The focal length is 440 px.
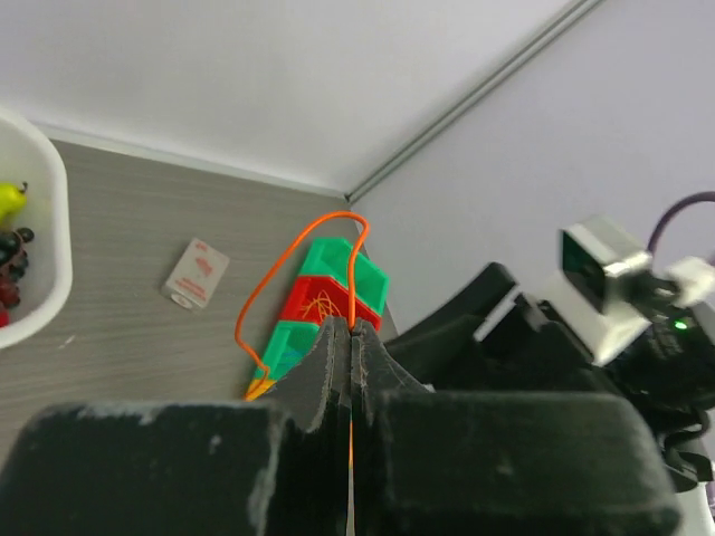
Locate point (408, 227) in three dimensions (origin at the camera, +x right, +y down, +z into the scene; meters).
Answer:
(0.123, -0.106, 1.087)

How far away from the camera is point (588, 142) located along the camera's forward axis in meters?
0.820

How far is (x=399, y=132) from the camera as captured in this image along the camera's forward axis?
3.366 ft

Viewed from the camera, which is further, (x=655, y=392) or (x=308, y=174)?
(x=308, y=174)

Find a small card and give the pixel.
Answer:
(196, 270)

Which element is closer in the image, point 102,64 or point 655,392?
point 655,392

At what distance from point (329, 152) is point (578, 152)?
517 mm

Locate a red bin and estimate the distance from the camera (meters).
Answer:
[320, 300], 0.851 meters

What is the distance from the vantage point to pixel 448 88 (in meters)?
0.946

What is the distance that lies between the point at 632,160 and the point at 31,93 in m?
0.972

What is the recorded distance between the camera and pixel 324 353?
10.5 cm

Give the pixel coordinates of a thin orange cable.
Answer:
(279, 262)

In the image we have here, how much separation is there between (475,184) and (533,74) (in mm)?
248

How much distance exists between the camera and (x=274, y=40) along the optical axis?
0.691 metres

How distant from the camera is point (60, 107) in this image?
2.179 feet

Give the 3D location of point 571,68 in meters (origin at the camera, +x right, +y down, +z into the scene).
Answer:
(0.413, -0.391, 0.842)

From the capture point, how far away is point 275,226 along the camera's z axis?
3.005ft

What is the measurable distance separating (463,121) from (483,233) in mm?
265

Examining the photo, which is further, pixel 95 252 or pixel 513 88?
pixel 513 88

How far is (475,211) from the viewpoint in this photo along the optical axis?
0.969 meters
